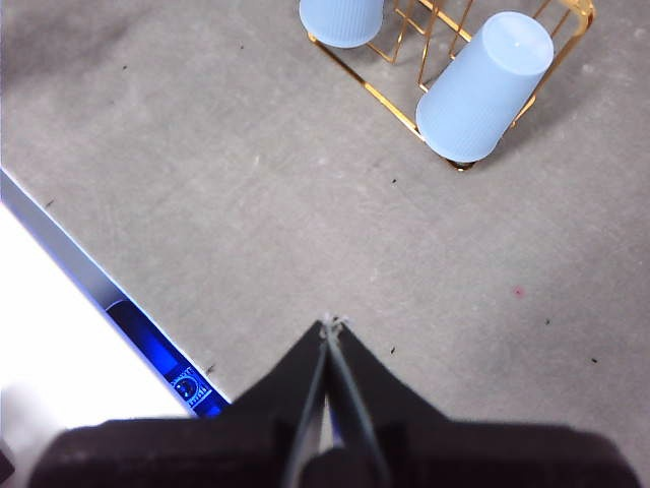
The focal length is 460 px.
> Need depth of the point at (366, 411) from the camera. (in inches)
3.2 inches
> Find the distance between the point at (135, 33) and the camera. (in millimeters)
480 millimeters
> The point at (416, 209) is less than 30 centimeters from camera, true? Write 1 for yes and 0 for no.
0
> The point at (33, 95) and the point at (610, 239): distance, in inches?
23.2 inches
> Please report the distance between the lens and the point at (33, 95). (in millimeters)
455 millimeters
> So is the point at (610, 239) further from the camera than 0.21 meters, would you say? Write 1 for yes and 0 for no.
1
